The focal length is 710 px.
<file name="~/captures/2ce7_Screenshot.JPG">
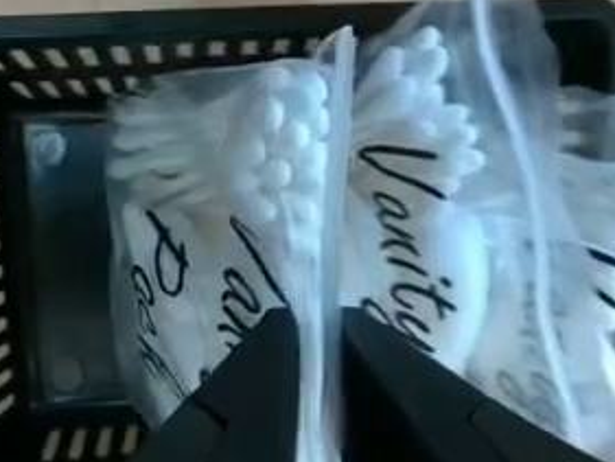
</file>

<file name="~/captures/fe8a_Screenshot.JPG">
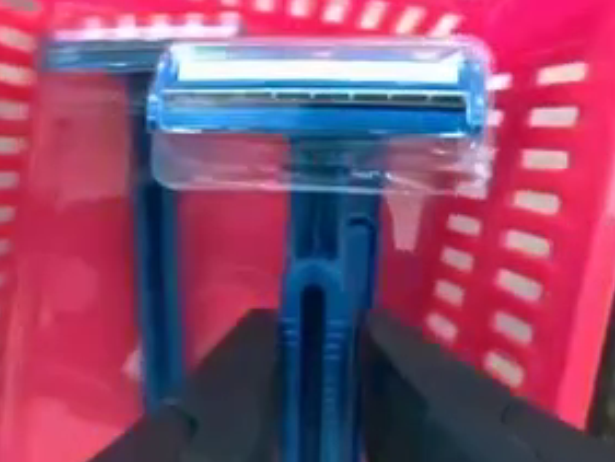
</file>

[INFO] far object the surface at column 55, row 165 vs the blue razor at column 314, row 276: The surface at column 55, row 165.
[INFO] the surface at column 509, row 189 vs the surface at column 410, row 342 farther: The surface at column 509, row 189.
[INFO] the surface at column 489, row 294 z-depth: 0.134 metres.
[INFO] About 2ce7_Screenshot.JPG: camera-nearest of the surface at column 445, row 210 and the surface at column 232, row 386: The surface at column 232, row 386.
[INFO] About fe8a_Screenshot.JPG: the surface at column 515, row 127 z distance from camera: 0.133 metres.
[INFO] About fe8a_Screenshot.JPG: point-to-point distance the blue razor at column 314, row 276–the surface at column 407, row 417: 0.025 metres.
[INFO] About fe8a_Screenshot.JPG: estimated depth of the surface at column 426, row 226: 0.158 metres.
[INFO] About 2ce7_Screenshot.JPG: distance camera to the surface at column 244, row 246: 0.125 metres.
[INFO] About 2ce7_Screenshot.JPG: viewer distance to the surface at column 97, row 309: 0.193 metres.
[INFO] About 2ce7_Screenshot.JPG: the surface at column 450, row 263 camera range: 0.134 metres.
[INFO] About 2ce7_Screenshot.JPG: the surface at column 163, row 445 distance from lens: 0.065 metres.
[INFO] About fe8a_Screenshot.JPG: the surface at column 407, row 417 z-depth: 0.084 metres.
